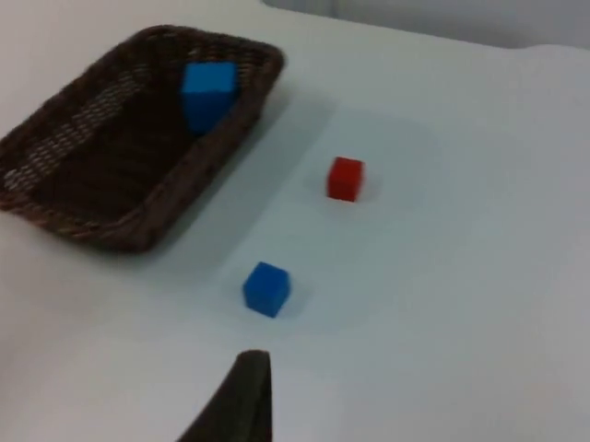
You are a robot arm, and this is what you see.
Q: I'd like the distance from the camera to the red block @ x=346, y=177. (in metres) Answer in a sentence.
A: The red block @ x=346, y=177 has a depth from the camera of 0.541m.
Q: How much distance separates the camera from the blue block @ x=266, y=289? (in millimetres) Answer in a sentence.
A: The distance from the camera to the blue block @ x=266, y=289 is 458mm.
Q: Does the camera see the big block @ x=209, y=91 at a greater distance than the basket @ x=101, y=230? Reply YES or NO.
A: YES
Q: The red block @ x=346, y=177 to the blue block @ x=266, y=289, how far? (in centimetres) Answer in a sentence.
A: As the crow flies, the red block @ x=346, y=177 to the blue block @ x=266, y=289 is 15.0cm.
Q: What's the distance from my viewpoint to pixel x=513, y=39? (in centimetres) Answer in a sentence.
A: Looking through the camera, pixel x=513, y=39 is about 74.5cm away.
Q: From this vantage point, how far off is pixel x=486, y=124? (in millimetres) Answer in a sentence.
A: Pixel x=486, y=124 appears at a camera distance of 629mm.
